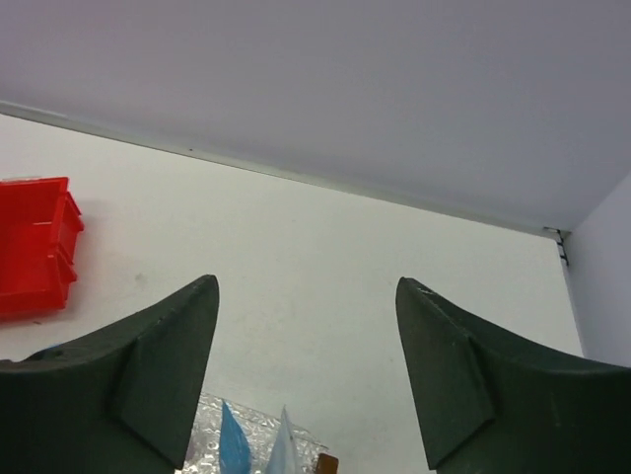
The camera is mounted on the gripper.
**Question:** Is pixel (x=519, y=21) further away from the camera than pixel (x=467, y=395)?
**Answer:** Yes.

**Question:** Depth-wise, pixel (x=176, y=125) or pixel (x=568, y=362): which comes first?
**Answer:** Pixel (x=568, y=362).

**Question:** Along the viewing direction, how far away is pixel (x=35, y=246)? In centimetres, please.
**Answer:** 54.5 cm.

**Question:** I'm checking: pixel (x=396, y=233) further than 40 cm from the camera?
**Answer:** Yes.

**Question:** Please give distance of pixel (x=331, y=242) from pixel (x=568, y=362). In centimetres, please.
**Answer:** 54.0 cm.

